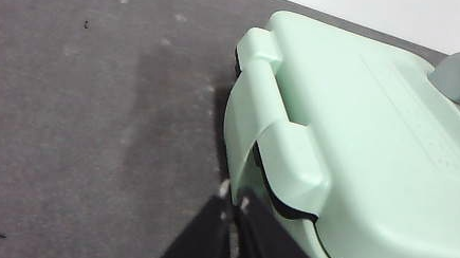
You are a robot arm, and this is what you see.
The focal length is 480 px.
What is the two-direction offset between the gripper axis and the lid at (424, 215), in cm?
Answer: right: 9.1 cm; down: 6.9 cm
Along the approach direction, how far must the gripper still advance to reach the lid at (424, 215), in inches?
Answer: 3.6 in
